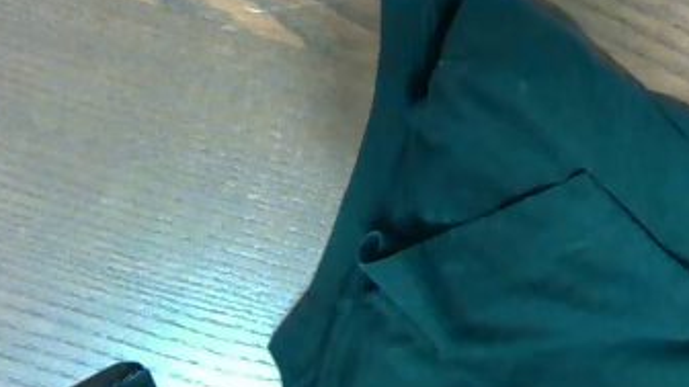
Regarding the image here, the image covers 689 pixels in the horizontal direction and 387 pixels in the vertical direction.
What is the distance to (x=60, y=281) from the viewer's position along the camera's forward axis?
281 mm

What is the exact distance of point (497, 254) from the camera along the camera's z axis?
10.99 inches

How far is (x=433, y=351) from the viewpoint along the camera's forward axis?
10.98 inches

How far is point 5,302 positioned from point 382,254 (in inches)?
5.61

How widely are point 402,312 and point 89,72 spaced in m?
0.16

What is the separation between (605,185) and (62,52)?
228 mm

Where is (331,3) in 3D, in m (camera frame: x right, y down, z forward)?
(-0.005, -0.080, 0.281)

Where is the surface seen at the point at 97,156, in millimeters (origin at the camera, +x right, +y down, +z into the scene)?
(-94, -15, 281)

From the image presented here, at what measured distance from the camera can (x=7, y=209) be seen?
0.28 m

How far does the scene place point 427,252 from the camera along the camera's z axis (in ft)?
0.92

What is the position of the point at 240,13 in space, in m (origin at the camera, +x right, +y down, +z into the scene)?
(-0.041, -0.074, 0.281)

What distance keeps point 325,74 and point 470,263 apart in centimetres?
10.0

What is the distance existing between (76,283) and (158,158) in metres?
0.06

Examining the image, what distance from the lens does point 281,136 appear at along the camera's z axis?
0.28m

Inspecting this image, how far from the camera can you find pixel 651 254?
27.8 centimetres

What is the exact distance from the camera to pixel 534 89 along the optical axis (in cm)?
27.8

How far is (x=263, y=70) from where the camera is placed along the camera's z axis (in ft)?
0.92

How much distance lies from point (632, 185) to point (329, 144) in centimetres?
13.3
